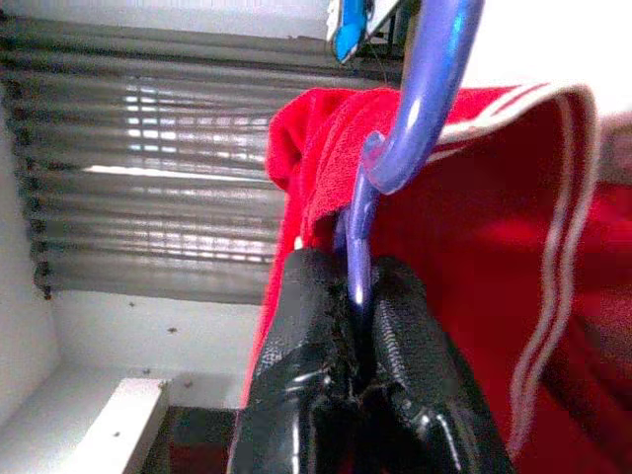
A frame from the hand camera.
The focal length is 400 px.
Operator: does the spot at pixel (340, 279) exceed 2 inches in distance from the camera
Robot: Yep.
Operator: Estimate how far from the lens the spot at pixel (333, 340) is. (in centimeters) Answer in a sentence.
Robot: The spot at pixel (333, 340) lies at roughly 6.2 centimeters from the camera.
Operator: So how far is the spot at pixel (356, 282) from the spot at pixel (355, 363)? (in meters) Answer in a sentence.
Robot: The distance of the spot at pixel (356, 282) from the spot at pixel (355, 363) is about 0.015 meters.
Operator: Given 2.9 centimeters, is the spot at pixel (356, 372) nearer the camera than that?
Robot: Nope.
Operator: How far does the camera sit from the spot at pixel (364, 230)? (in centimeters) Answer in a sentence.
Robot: The spot at pixel (364, 230) sits 7.5 centimeters from the camera.
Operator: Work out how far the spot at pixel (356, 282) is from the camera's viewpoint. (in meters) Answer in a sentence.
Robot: Along the camera's viewing axis, the spot at pixel (356, 282) is 0.073 meters out.
